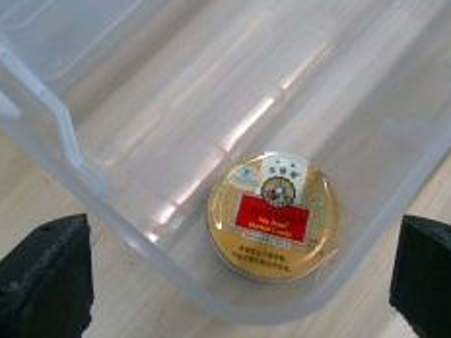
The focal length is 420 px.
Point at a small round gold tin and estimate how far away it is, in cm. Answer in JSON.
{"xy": [273, 214], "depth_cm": 22.0}
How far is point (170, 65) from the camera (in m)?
0.29
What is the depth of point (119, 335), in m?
0.23
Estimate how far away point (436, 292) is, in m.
0.09
